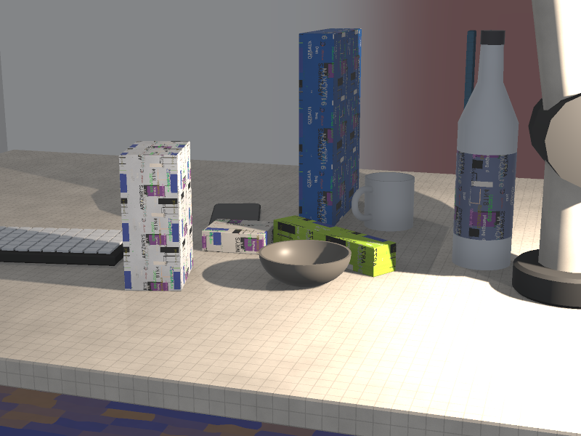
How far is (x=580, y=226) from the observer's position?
1.031 meters

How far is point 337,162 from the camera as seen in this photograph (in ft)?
4.531

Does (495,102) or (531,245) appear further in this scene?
(531,245)

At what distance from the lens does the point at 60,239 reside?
1.255 metres

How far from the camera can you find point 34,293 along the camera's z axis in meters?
1.081

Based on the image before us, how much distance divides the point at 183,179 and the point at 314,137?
0.308 metres

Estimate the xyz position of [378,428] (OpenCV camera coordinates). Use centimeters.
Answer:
(7.6, 18.2, 78.8)

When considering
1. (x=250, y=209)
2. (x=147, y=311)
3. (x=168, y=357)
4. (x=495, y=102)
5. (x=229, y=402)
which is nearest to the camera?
(x=229, y=402)

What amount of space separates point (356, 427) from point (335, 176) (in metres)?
0.628

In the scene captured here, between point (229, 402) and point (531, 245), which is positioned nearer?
point (229, 402)

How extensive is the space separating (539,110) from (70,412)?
1.899m

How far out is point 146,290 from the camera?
1.091 meters

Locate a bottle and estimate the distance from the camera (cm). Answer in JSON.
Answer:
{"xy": [486, 166], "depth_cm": 114.0}

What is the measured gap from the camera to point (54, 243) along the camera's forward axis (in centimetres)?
123.7

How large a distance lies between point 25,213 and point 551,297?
0.856 meters

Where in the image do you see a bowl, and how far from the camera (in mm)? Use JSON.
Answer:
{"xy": [305, 256], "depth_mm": 1171}

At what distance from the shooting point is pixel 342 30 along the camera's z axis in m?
1.429

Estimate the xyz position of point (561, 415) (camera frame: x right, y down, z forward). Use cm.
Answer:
(22.9, 16.7, 77.0)

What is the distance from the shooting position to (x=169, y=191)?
1061 millimetres
